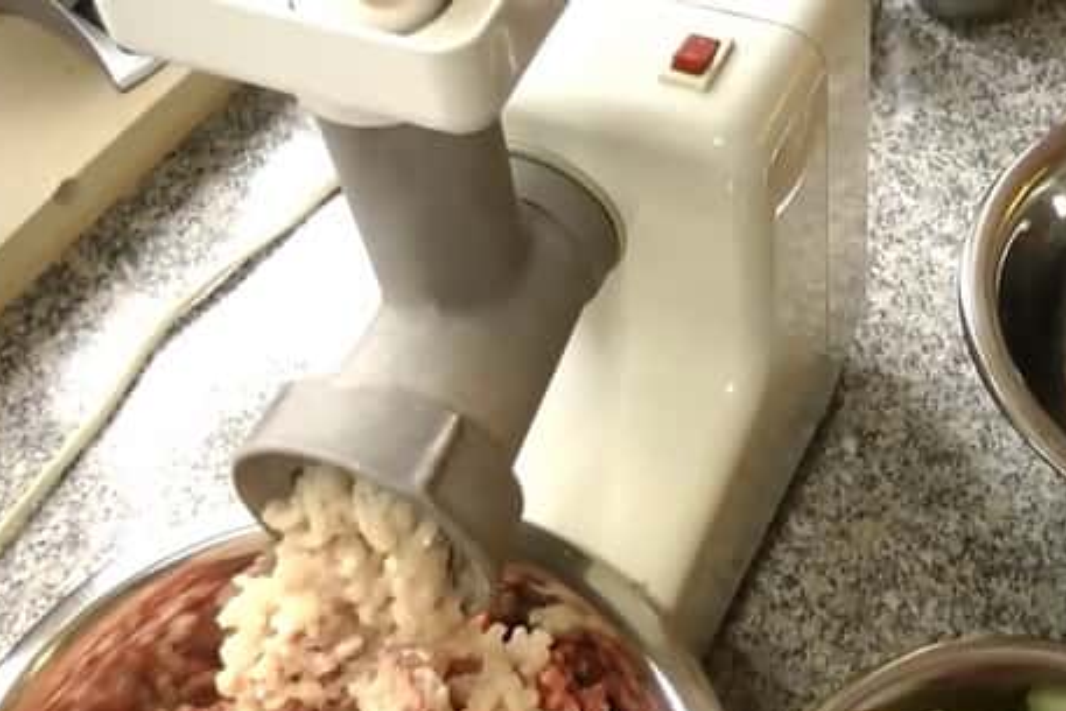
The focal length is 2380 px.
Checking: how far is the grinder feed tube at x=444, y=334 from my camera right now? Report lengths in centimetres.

70.9 centimetres.

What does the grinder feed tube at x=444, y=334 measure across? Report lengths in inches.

2.1 inches.

